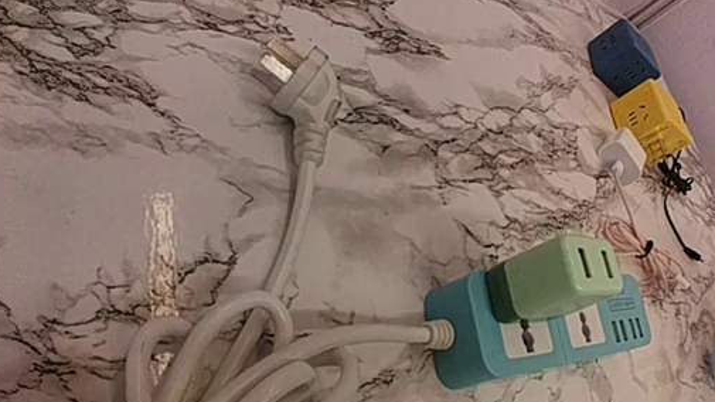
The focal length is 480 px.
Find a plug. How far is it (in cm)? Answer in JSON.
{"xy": [303, 85], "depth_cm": 19.6}
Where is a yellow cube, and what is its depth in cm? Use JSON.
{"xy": [646, 109], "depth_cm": 43.5}
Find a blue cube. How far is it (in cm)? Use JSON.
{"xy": [625, 62], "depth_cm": 47.6}
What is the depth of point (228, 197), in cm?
18.4
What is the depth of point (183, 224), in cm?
16.8
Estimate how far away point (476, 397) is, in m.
0.219
